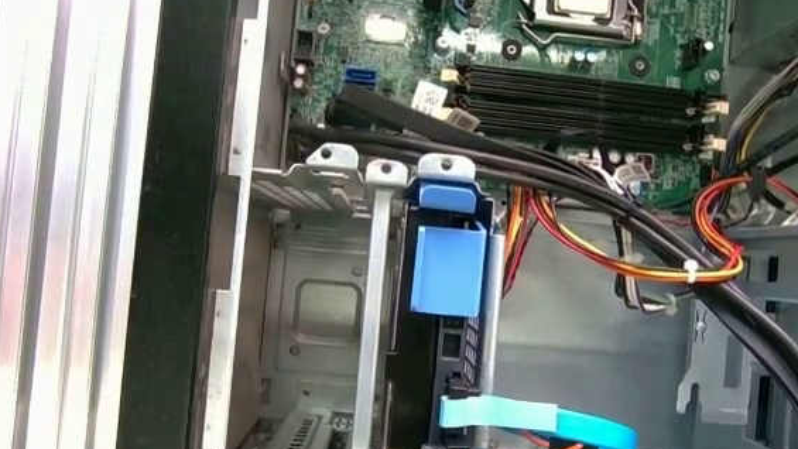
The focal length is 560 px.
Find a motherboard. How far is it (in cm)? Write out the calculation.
Pixel: (545, 20)
Edge pixels: (298, 18), (724, 58)
Span in pixels = sqrt((724 - 298)^2 + (58 - 18)^2) = 428 px
Actual span ≈ 24.6 cm
Depth = focal length * actual span / span in pixels = 560 * 24.6 / 428 = 32.2 cm
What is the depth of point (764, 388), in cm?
32.5
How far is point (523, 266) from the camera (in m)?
0.330
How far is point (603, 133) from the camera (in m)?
0.308
